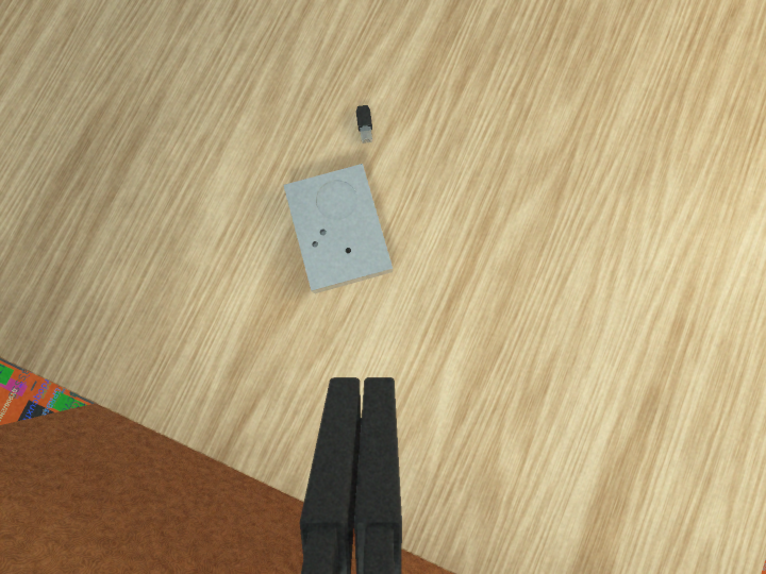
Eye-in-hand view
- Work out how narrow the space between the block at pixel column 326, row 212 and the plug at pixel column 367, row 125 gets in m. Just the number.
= 0.031
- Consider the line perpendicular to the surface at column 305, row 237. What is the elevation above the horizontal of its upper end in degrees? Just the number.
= 90
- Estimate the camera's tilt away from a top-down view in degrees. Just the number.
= 7
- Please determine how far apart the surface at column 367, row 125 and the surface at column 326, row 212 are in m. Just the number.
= 0.105
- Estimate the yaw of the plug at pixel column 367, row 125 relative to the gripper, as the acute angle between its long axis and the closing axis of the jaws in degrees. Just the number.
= 83
